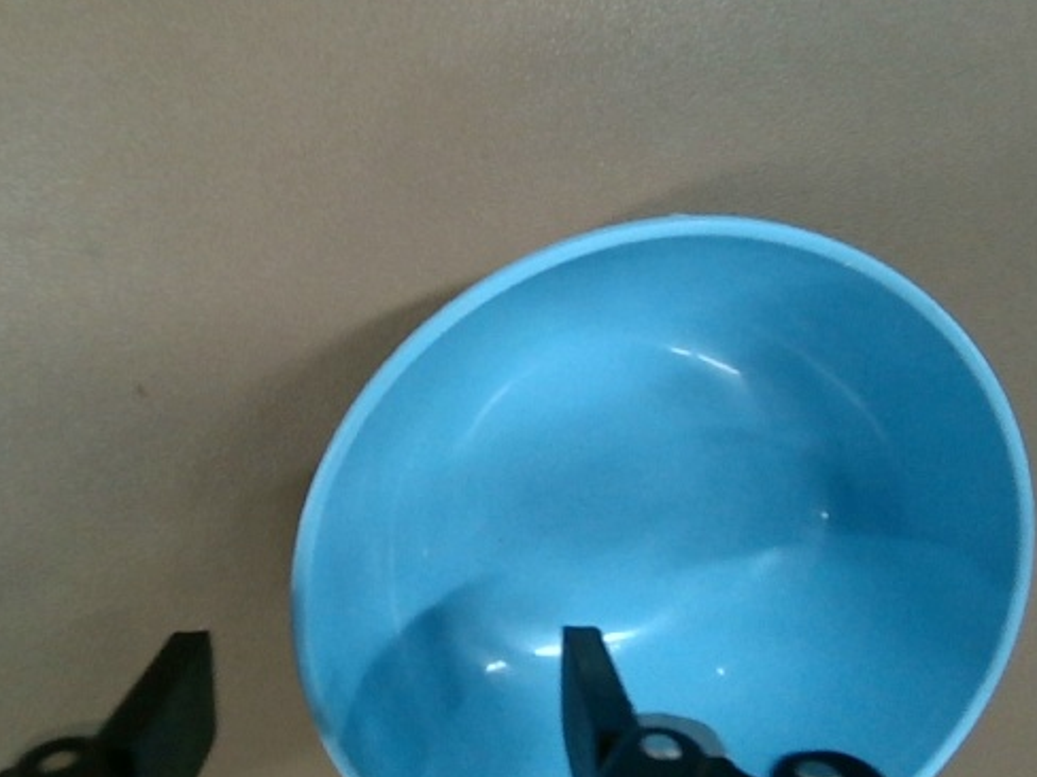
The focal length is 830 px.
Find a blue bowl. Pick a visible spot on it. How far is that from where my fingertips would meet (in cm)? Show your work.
Where the fingertips would meet: at (388, 664), depth ~ 16.4 cm
Blue bowl: at (668, 451), depth ~ 18.8 cm
Forward = object depth - fingertip depth = 18.8 - 16.4 = 2.4 cm
Right of the fingertips ~ 6.2 cm
Down from the fingertips ~ -4.0 cm
Distance = sqrt(forward**2 + right**2 + down**2) = sqrt(2.4**2 + 6.2**2 + (-4.0)**2) = 7.8 cm
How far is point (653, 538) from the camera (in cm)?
19.2
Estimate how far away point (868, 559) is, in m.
0.177
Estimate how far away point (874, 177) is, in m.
0.187
